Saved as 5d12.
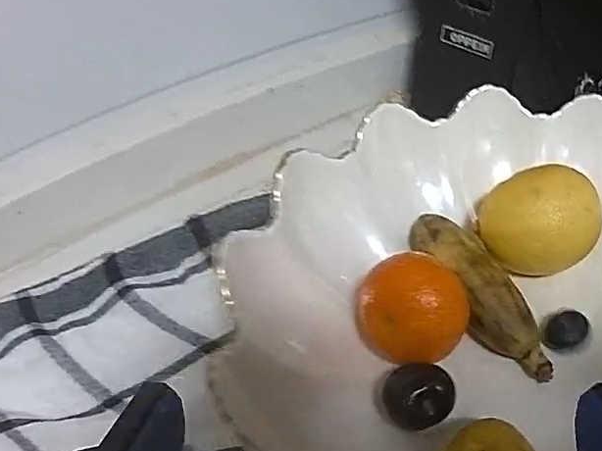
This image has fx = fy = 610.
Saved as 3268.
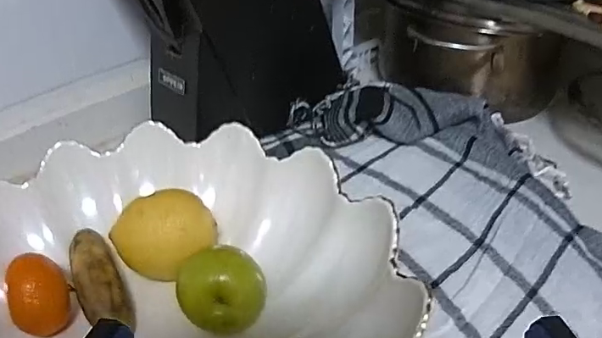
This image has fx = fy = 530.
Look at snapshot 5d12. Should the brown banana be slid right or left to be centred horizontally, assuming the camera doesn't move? Left.
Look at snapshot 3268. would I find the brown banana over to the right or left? Left.
